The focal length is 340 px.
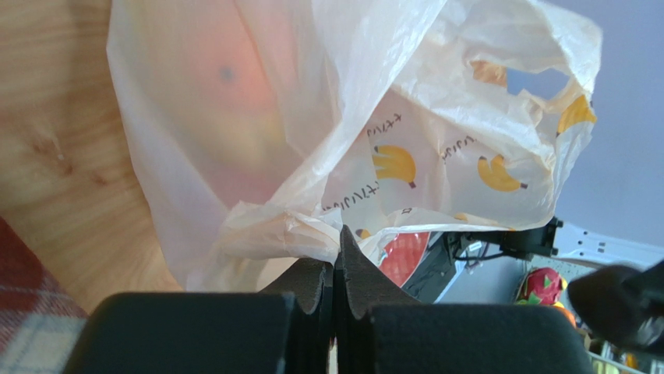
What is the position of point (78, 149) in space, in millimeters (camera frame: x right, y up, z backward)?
(-175, 27, -224)

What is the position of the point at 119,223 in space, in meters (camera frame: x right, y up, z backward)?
(-0.161, -0.024, -0.246)

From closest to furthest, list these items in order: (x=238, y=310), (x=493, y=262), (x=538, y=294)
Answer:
(x=238, y=310)
(x=493, y=262)
(x=538, y=294)

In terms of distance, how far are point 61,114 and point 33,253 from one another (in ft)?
0.300

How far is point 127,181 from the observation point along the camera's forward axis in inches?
9.70

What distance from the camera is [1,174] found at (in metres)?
0.200

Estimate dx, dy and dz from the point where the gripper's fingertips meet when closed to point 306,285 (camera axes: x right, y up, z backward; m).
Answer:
(-0.006, -0.005, 0.066)

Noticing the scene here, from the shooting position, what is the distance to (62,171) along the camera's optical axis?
220 millimetres

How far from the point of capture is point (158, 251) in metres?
0.267

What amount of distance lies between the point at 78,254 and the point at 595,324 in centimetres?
39.2

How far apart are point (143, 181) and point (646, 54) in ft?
2.600

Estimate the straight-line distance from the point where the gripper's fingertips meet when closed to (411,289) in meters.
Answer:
0.436

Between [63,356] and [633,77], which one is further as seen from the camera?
[633,77]

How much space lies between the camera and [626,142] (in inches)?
26.82

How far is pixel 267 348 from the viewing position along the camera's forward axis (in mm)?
31

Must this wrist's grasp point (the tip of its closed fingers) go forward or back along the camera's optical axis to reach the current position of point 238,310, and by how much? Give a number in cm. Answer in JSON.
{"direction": "back", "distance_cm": 11.6}

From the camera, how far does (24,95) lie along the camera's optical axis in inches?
7.99

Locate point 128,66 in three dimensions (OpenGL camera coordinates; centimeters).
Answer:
(-14.4, 8.5, -22.9)

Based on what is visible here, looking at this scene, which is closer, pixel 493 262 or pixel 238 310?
pixel 238 310

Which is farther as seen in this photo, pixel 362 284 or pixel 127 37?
pixel 127 37

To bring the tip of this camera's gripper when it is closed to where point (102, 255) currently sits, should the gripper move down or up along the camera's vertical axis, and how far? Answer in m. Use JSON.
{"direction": "down", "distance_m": 0.029}

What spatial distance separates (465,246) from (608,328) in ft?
1.264

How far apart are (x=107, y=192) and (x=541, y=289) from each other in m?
0.968

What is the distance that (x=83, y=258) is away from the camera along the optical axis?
23.3 cm

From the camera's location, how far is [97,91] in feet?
0.746

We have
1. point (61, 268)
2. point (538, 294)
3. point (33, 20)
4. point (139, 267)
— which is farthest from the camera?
point (538, 294)

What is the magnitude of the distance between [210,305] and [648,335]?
34.2 centimetres
